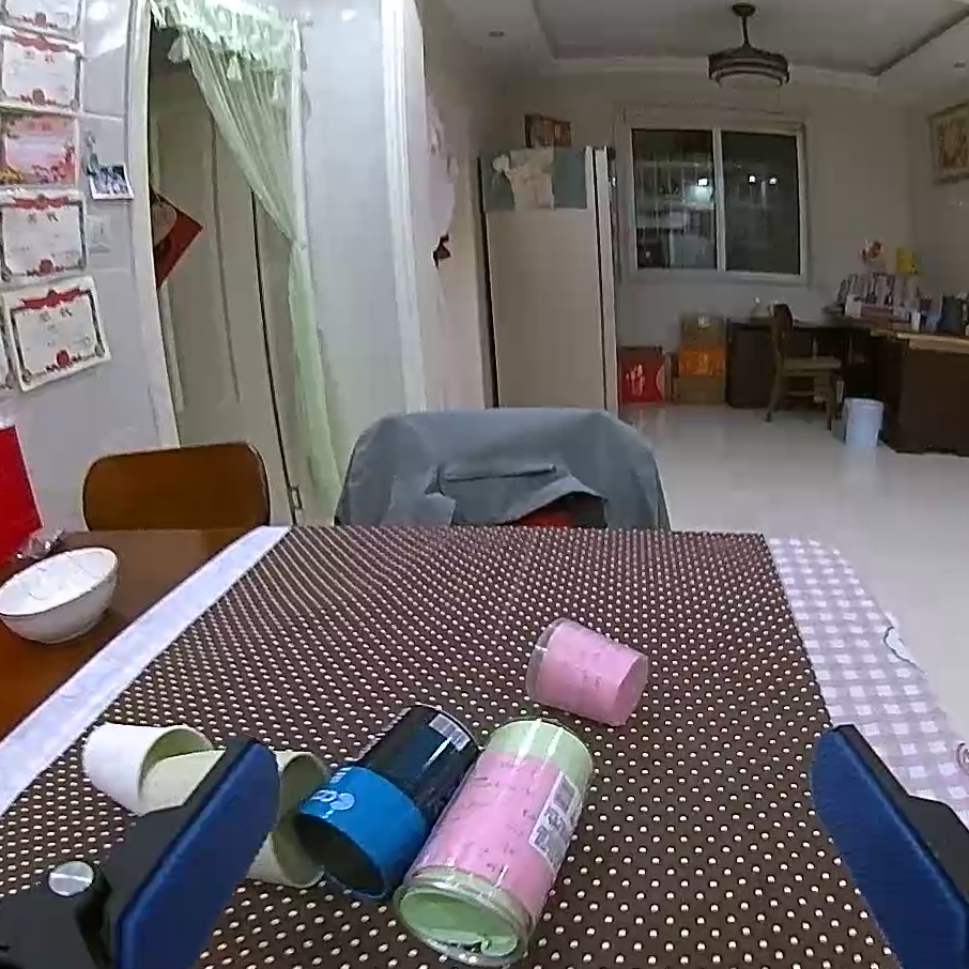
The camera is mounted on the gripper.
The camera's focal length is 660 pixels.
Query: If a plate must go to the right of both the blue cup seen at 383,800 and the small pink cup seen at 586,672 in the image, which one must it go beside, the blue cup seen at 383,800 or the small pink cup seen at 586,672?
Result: The small pink cup.
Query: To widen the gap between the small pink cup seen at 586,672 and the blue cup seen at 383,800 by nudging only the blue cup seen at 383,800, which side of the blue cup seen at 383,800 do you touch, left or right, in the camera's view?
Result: Right.
